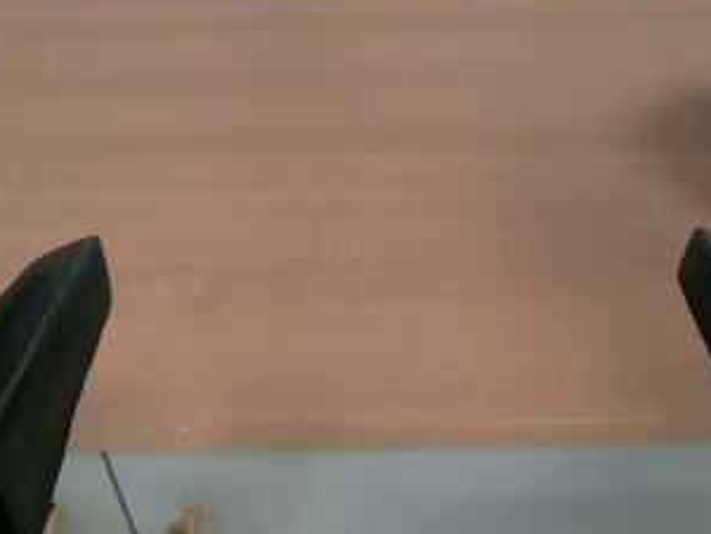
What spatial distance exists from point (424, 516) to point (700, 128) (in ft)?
1.174

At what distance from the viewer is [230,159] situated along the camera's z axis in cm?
53.5

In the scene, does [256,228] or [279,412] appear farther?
[256,228]

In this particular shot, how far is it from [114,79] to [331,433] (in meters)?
0.408

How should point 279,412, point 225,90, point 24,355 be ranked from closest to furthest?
point 24,355 → point 279,412 → point 225,90

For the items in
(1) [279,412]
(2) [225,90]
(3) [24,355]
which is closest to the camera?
(3) [24,355]

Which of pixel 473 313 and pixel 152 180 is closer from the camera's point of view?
pixel 473 313

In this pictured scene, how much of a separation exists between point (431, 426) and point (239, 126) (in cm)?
30.3

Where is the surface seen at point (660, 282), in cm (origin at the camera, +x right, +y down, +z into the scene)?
(17.1, 0.9, 43.7)

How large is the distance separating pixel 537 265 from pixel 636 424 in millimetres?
117

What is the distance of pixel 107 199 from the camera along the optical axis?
0.497 metres

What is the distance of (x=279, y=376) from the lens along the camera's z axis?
37.8 cm

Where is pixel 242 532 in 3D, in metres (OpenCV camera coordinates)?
(-0.063, 0.147, 0.419)

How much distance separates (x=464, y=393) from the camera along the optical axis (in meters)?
0.371

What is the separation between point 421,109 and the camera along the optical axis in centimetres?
59.0

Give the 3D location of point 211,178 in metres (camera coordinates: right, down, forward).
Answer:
(-0.097, -0.059, 0.517)

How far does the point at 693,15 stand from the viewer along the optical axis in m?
0.741

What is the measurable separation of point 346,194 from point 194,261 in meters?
0.111

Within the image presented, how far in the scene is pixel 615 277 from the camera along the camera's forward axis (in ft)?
1.442

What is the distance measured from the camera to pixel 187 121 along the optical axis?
1.894ft

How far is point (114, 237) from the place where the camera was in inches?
18.34

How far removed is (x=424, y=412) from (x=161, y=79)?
39.6 cm

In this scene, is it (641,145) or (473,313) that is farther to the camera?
(641,145)
